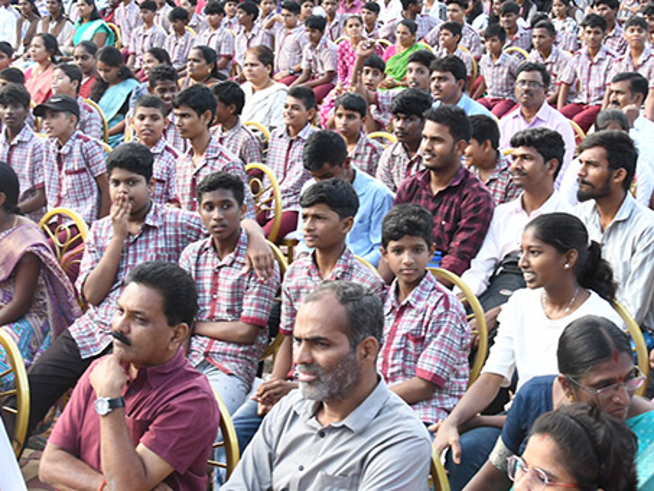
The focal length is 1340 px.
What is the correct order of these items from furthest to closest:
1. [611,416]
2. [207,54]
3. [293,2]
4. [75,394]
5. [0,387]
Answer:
1. [293,2]
2. [207,54]
3. [0,387]
4. [75,394]
5. [611,416]

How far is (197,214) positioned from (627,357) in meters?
2.66

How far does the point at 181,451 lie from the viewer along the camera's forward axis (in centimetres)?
309

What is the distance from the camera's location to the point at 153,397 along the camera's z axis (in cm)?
315

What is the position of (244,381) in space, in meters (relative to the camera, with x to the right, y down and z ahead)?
(-0.27, 0.45, 4.43)

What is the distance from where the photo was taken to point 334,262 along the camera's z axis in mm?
4363

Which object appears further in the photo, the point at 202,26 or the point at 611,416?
the point at 202,26

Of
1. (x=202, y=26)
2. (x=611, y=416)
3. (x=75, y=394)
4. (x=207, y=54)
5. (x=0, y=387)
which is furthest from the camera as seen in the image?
(x=202, y=26)

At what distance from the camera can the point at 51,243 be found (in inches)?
201

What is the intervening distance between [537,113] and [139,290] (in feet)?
14.3

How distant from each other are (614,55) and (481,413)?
5.53 meters

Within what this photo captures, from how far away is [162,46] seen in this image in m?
11.7

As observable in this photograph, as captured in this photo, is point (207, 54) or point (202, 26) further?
point (202, 26)

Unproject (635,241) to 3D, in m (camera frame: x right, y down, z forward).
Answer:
(1.04, -0.01, 4.49)

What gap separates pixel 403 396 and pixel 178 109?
114 inches

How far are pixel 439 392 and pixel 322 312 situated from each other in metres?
1.01

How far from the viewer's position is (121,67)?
9238 millimetres

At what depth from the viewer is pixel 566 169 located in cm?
611

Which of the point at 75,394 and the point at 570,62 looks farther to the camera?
the point at 570,62

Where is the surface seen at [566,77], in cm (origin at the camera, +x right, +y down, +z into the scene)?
(162, -114, 909)

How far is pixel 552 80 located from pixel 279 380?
549 centimetres

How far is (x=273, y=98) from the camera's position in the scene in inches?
333

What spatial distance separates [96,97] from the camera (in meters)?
9.36
